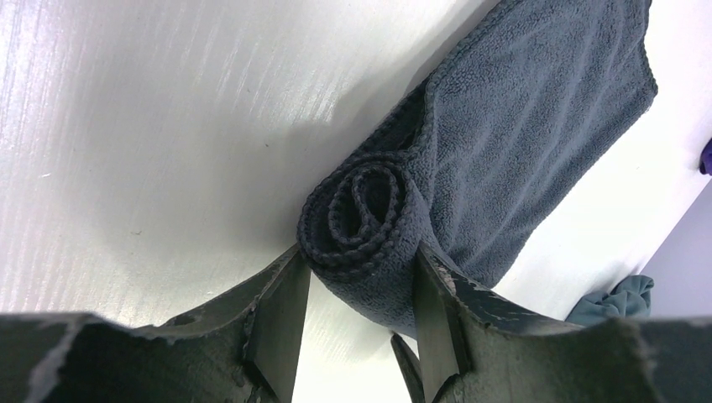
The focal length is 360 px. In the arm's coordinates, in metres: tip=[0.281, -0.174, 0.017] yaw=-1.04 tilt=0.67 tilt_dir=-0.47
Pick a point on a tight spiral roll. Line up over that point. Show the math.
Tight spiral roll: at (365, 210)
Where the gripper would land: (356, 247)
Offset right in the image ≈ -0.001 m
Offset up in the image ≈ 0.024 m
Image right, in the arm's axes = (cos(yaw), sin(yaw)) = (cos(-1.04), sin(-1.04)) = (0.506, -0.862)
Image up, in the arm's axes = (-sin(yaw), cos(yaw)) = (0.862, 0.506)
Move = offset right · image right + offset up · image up = -0.001 · (0.506, -0.862) + 0.024 · (0.862, 0.506) = (0.020, 0.013) m
Goal = tip + move = (0.281, -0.174) + (0.020, 0.013) = (0.301, -0.161) m
Distance to move = √(0.020² + 0.013²) = 0.024 m
Lined up before the move (within 0.02 m)? 0.024 ≥ 0.02, so no
